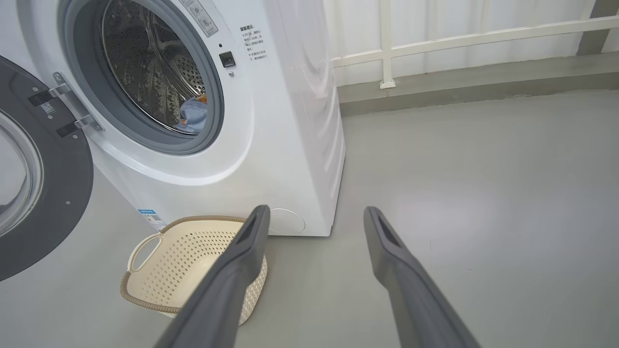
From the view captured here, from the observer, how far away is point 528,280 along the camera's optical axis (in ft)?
1.333

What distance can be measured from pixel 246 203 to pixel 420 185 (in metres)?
0.481

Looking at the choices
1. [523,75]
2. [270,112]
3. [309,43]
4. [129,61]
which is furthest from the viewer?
[523,75]

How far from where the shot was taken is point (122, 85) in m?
0.525

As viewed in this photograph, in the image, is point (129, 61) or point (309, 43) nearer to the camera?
point (309, 43)

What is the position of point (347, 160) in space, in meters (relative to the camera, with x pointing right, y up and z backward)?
(0.143, 0.043, -0.856)

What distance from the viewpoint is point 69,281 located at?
0.709 meters

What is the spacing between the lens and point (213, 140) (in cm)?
48.8

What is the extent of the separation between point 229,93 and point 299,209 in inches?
11.08

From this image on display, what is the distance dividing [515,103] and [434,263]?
0.816m

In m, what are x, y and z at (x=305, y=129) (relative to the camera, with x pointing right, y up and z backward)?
(-0.005, 0.079, -0.439)

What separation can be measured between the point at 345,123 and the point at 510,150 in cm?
62.3

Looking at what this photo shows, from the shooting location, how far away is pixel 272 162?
18.26 inches

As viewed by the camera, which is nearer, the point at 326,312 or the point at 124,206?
the point at 326,312

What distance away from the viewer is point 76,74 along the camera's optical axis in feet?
1.484

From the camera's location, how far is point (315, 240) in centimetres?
60.4

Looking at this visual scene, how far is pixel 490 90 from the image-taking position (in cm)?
92.8

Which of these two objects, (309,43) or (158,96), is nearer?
(309,43)

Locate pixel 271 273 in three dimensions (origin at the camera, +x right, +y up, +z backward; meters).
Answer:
(-0.089, -0.242, -0.556)

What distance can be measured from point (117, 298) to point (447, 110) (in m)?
1.295

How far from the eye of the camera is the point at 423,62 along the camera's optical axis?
110.7 cm

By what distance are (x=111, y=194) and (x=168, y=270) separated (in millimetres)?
792

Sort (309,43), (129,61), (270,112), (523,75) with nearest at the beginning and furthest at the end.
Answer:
(270,112) < (309,43) < (129,61) < (523,75)
